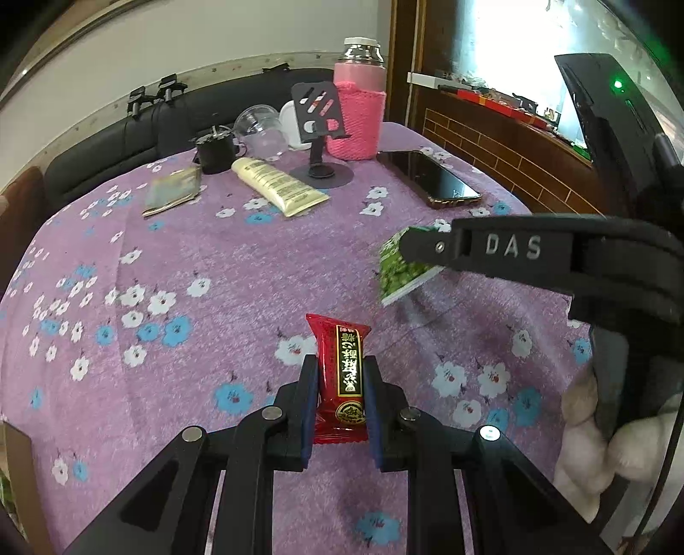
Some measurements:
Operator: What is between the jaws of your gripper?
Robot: A small, shiny red packet with a dark label is between the jaws.
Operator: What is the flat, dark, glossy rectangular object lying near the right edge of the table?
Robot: It is a smartphone.
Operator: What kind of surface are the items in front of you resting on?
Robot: They are on a table covered with a purple cloth patterned with white and blue flowers.
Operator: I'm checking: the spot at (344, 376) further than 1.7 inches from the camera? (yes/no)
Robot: yes
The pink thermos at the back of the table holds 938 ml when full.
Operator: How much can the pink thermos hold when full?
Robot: 938 ml
